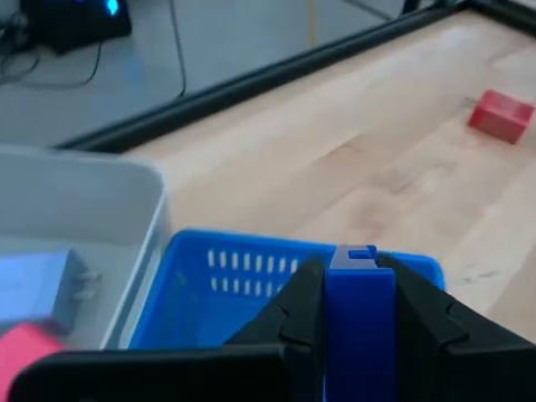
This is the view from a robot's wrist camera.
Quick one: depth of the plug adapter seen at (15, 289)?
approximately 7.9 inches
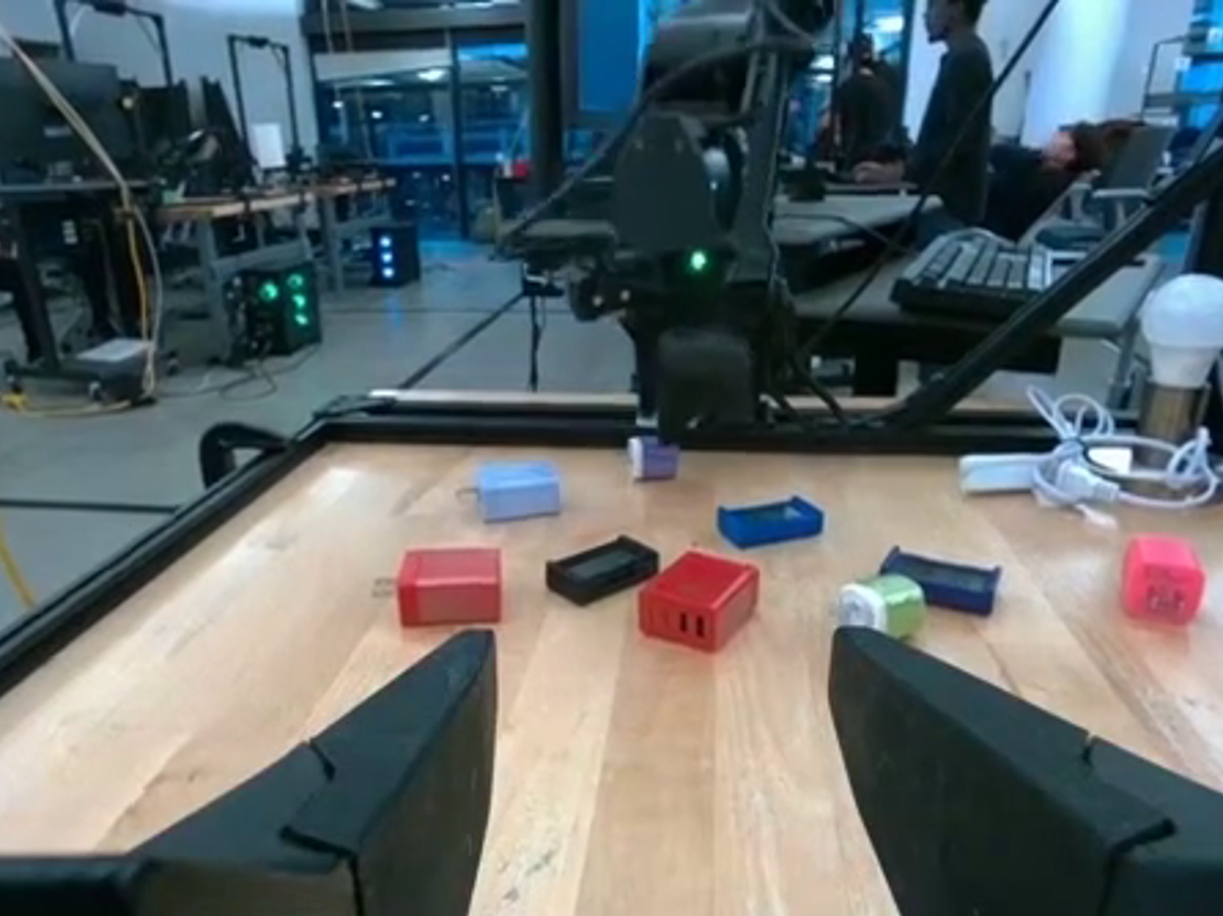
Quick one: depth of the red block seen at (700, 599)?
approximately 18.2 inches
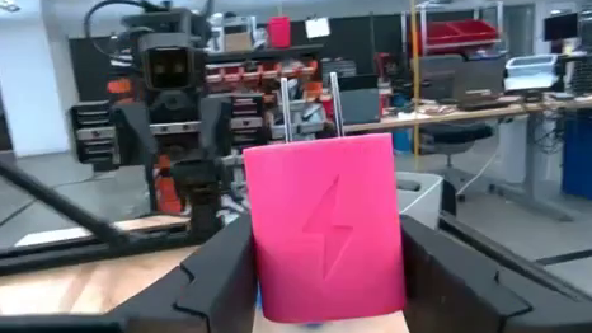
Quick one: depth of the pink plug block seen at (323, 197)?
approximately 3.2 inches
